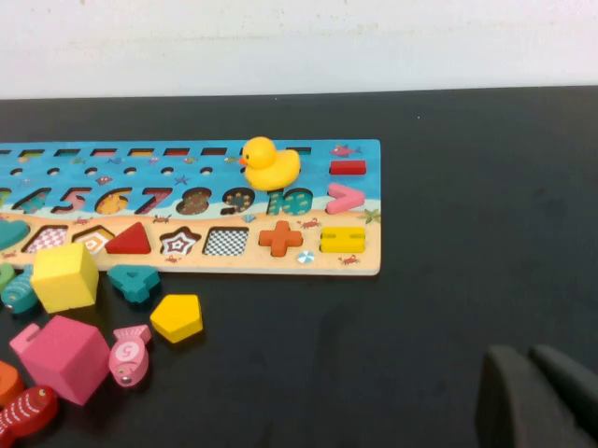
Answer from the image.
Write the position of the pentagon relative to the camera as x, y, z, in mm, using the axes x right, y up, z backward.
(-69, -54, -346)
